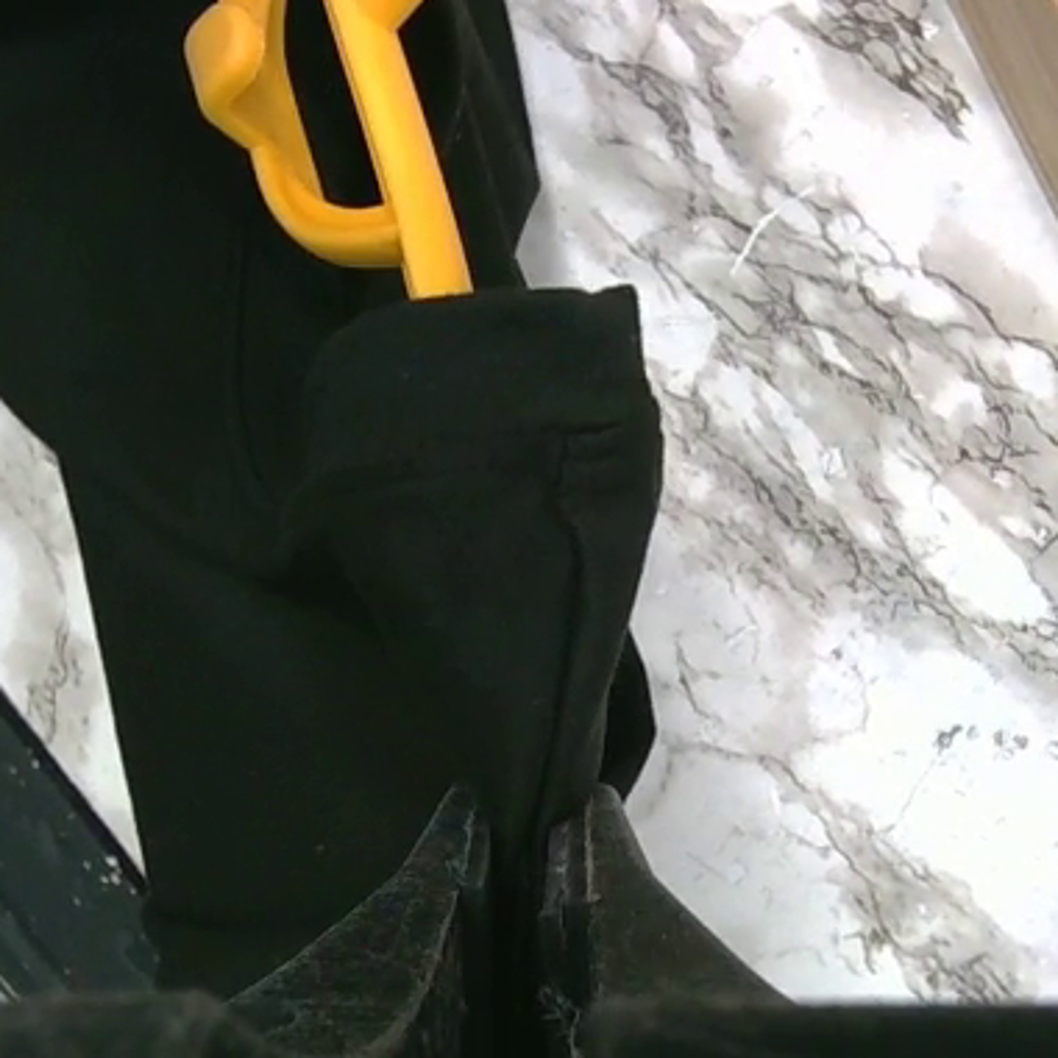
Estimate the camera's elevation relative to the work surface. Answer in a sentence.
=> It's 372 millimetres up.
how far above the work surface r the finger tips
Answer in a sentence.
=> The tips are 224 millimetres up.
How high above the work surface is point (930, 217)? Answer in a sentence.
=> Its height is 0 millimetres.
